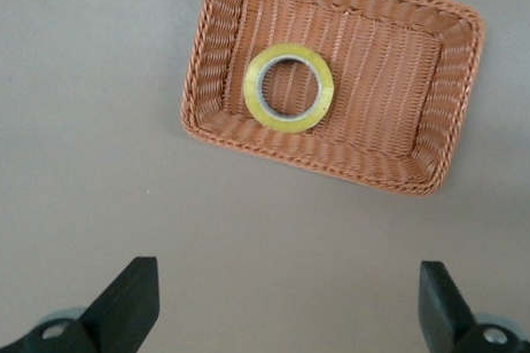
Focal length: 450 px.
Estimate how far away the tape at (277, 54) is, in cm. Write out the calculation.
Actual size: about 11.7 cm
Edges: (243, 88), (334, 88)
Size in pixels = 334 - 243 = 91 px
Depth = focal length * actual size / size in pixels = 450 * 11.7 / 91 = 57.9 cm
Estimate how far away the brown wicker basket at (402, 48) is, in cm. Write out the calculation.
Actual size: about 34.4 cm
Edges: (196, 34), (465, 108)
Size in pixels = sqrt((465 - 196)^2 + (108 - 34)^2) = 279 px
Depth = focal length * actual size / size in pixels = 450 * 34.4 / 279 = 55.5 cm
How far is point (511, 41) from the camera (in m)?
0.600
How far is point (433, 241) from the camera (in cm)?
63.0
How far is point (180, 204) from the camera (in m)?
0.631
